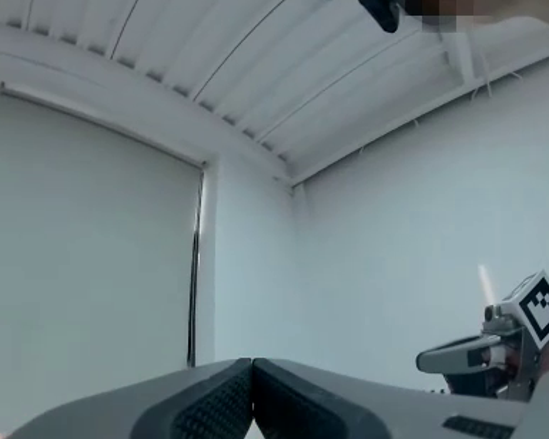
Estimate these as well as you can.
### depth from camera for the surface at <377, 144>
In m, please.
Its depth is about 1.969 metres.

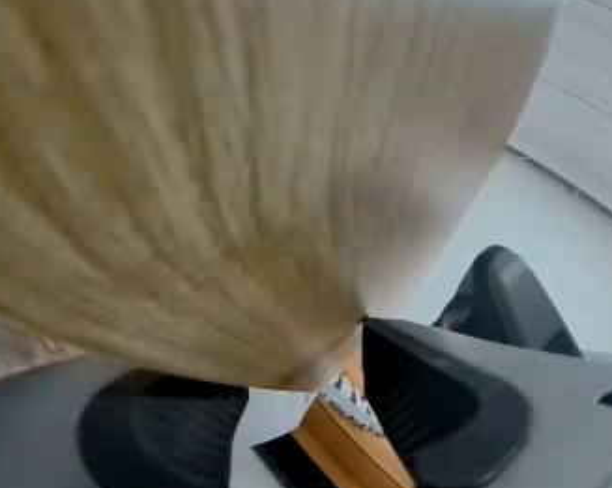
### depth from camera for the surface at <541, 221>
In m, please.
Its depth is about 1.759 metres.

